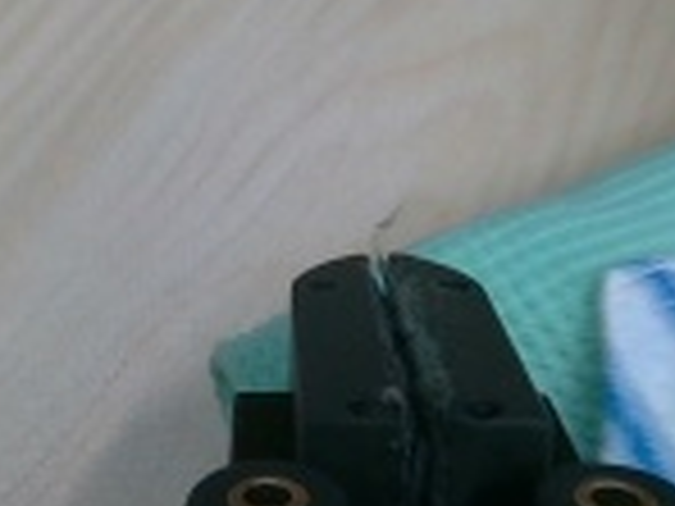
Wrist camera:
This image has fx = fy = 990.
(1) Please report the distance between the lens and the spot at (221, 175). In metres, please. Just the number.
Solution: 0.154
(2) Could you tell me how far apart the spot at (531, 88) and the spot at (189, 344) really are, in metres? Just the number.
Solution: 0.070
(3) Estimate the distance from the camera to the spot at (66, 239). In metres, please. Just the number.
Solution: 0.147
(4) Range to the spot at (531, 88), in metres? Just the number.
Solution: 0.165
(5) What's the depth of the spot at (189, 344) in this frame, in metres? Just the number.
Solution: 0.141
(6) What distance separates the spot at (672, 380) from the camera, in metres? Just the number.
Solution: 0.129
